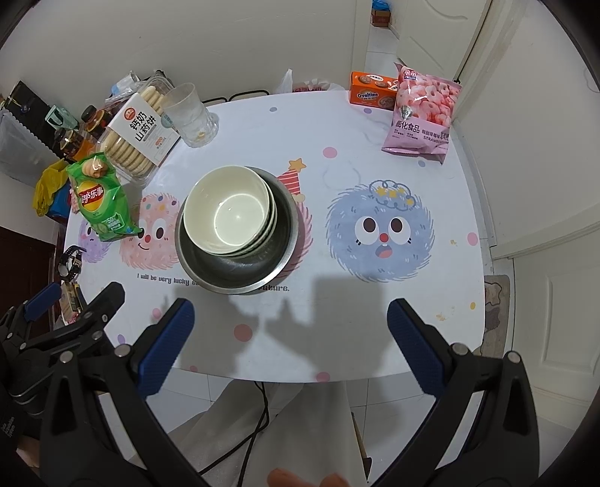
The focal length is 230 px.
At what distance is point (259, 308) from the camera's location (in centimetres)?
33.6

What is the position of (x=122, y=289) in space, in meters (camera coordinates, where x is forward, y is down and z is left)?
(0.138, 0.042, 0.127)

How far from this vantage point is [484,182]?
96.9cm

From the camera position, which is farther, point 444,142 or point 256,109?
point 256,109

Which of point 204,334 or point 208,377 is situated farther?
point 208,377

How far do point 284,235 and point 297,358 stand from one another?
18.7 cm

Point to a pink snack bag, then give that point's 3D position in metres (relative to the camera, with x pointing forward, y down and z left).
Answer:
(424,112), at (0.298, -0.205, -0.226)

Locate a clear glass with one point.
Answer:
(191, 114)

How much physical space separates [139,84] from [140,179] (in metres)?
0.752

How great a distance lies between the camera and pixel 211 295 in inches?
13.73

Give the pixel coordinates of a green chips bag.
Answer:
(103, 202)

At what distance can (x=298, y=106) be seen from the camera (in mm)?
419

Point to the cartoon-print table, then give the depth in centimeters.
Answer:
[338, 307], 32.4 centimeters

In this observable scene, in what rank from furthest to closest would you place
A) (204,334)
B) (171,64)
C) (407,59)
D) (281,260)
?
(407,59) → (171,64) → (204,334) → (281,260)

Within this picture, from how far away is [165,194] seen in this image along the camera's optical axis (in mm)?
405

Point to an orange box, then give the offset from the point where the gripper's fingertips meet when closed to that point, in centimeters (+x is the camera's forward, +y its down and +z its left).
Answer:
(373, 92), offset (23.1, -31.1, -16.0)

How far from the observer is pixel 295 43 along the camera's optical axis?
0.736m

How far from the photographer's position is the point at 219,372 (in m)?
0.316

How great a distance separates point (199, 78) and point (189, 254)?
1.020m

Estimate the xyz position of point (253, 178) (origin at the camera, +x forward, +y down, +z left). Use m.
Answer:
(0.284, -0.072, 0.046)

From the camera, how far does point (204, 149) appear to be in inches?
16.49

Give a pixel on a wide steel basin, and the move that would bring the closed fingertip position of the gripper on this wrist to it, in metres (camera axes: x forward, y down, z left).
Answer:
[240, 275], offset (0.197, 0.023, 0.072)

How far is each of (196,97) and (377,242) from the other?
0.396m
